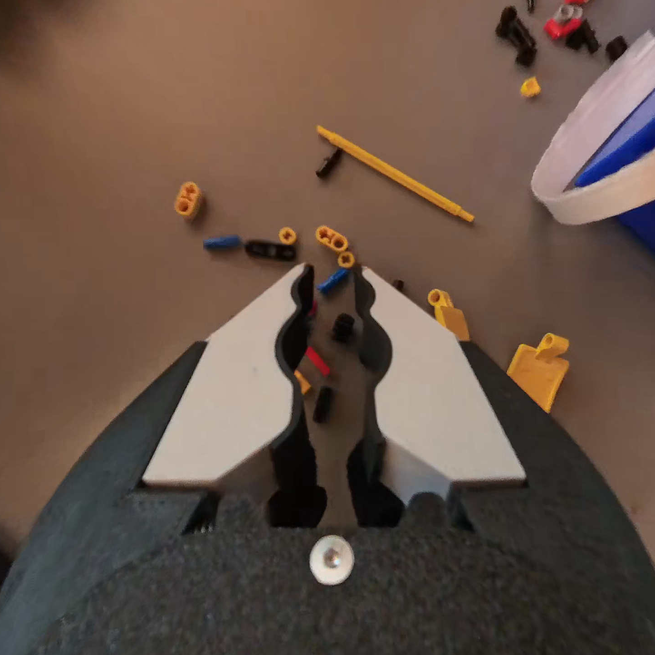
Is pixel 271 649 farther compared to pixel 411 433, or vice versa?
pixel 411 433

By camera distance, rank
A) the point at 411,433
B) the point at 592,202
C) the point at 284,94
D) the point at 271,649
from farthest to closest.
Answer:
the point at 284,94 → the point at 592,202 → the point at 411,433 → the point at 271,649

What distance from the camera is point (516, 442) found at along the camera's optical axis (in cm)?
7.0

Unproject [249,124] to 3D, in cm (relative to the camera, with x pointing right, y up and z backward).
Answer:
(-3.7, 9.8, -17.2)

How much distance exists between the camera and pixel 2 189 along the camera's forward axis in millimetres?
166

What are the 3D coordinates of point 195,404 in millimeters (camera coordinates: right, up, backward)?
(-28, -16, -80)

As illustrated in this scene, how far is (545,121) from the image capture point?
7.00 inches

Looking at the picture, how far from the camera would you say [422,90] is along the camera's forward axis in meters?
0.176

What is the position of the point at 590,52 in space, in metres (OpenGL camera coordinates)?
(0.138, 0.144, -0.179)

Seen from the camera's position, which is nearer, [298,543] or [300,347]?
[298,543]

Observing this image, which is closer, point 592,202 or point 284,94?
point 592,202

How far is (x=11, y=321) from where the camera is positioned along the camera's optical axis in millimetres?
165

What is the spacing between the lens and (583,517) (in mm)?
59

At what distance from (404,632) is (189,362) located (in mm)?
67

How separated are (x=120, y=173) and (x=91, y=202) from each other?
18 millimetres

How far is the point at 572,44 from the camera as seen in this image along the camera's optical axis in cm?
17.8

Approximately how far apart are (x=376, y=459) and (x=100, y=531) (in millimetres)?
48

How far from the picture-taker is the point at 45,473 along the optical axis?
16.4 cm

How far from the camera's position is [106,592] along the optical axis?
0.049 meters

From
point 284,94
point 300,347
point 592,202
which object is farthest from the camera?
point 284,94

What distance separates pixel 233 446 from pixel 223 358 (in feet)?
0.087

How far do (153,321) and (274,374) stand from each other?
106 mm

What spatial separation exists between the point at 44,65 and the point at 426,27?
18.5 centimetres
